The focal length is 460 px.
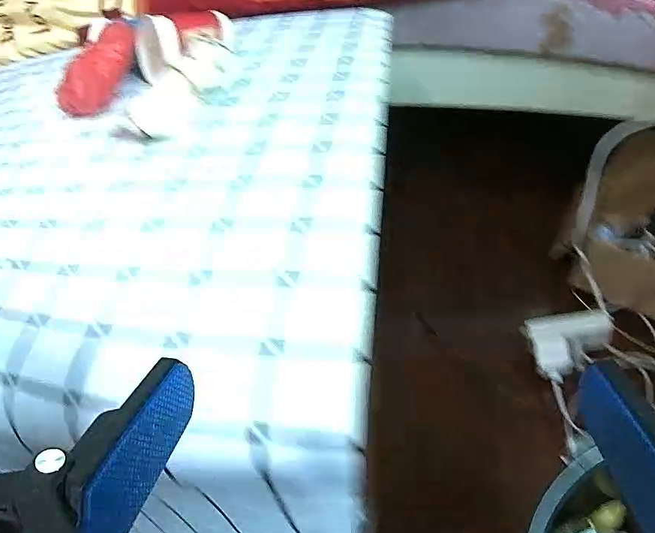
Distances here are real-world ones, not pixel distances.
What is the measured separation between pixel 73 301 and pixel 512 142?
1.077 metres

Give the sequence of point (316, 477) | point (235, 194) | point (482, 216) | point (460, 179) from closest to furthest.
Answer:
point (316, 477), point (235, 194), point (482, 216), point (460, 179)

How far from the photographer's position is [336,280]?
216mm

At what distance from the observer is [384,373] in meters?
0.674

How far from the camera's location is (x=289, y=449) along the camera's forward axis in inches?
6.60

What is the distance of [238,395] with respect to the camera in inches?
7.06

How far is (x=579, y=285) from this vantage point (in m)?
0.706

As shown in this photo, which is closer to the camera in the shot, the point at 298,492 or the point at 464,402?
the point at 298,492

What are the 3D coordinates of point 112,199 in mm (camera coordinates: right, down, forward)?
(-146, -42, 286)

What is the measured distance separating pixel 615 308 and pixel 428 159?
54.7cm

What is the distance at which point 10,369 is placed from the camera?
0.195 metres

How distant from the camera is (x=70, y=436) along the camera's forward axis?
0.183 m

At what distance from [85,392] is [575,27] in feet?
2.351

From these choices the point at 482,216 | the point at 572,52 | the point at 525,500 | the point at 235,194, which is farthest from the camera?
the point at 482,216

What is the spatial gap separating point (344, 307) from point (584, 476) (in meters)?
0.277

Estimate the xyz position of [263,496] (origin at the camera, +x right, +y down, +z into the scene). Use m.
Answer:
(-0.033, 0.111, 0.201)

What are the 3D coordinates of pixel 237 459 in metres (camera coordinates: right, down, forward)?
(-0.038, 0.077, 0.172)

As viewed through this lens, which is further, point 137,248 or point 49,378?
point 137,248

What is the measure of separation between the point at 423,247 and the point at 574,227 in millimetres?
285

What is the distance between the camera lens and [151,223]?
10.35 inches

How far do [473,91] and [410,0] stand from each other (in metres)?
0.186

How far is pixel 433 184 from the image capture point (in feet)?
3.172

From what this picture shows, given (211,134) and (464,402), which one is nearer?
(211,134)
